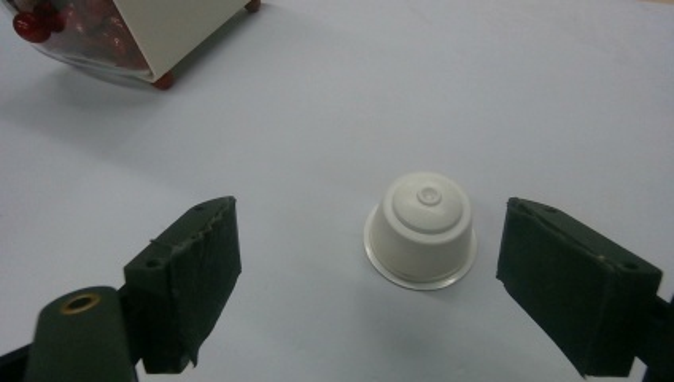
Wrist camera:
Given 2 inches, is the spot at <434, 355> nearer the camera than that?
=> No.
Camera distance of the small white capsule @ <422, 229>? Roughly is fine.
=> Close to 5 inches.
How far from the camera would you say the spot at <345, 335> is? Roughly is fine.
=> Maybe 6 inches.
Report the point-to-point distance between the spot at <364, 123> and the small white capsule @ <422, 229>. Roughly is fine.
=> 4 inches
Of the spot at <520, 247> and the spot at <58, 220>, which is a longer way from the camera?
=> The spot at <58, 220> is the farther one.
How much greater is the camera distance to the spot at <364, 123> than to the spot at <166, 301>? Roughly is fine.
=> 6 inches, approximately.
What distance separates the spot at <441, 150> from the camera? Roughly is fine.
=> About 8 inches.
